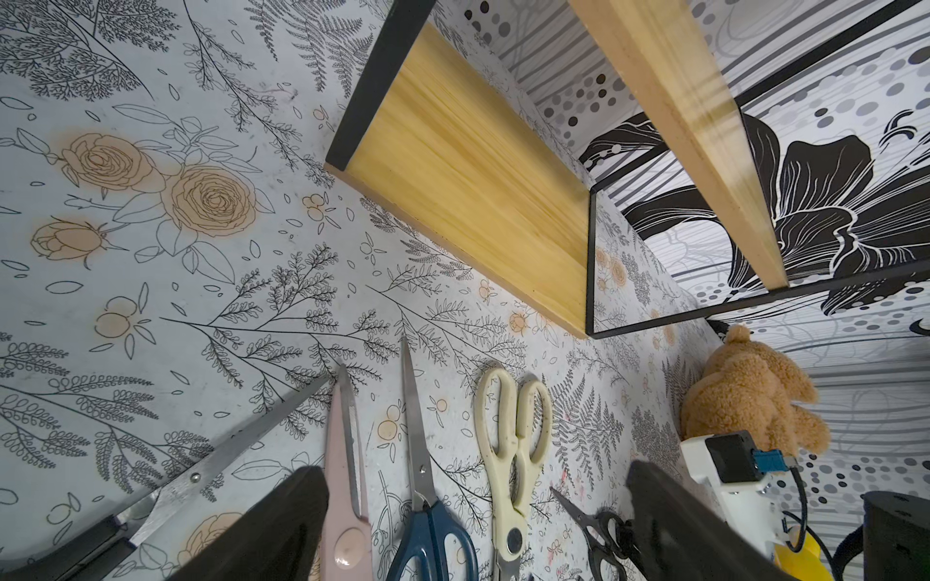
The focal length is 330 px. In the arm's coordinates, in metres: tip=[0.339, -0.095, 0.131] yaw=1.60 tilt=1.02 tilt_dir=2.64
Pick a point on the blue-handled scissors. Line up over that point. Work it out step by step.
Blue-handled scissors: pixel (434, 523)
Where the gripper would land: (336, 453)
Error right in the image ≈ 0.063 m
Error up in the image ≈ -0.039 m
Image right, in the arm's axes = (cos(yaw), sin(yaw)) = (cos(1.60), sin(1.60)) = (-0.029, 1.000)
Image up, in the arm's axes = (-sin(yaw), cos(yaw)) = (-1.000, -0.029)
Move = error right × image right + error up × image up = 0.063 × (-0.029, 1.000) + (-0.039) × (-1.000, -0.029) = (0.037, 0.064) m
New position = tip + move = (0.339, -0.095) + (0.037, 0.064) = (0.376, -0.031) m
Length of the move = √(0.037² + 0.064²) = 0.074 m
Lined up to begin with (within 0.02 m)? 0.074 ≥ 0.02, so no
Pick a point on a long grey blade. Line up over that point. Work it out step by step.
Long grey blade: pixel (179, 491)
Where the gripper would land: (336, 453)
Error right in the image ≈ -0.062 m
Error up in the image ≈ -0.011 m
Image right, in the arm's axes = (cos(yaw), sin(yaw)) = (cos(1.60), sin(1.60)) = (-0.029, 1.000)
Image up, in the arm's axes = (-sin(yaw), cos(yaw)) = (-1.000, -0.029)
Move = error right × image right + error up × image up = -0.062 × (-0.029, 1.000) + (-0.011) × (-1.000, -0.029) = (0.013, -0.062) m
New position = tip + move = (0.339, -0.095) + (0.013, -0.062) = (0.352, -0.157) m
Length of the move = √(0.013² + (-0.062)²) = 0.063 m
Lined up to begin with (within 0.02 m)? 0.063 ≥ 0.02, so no
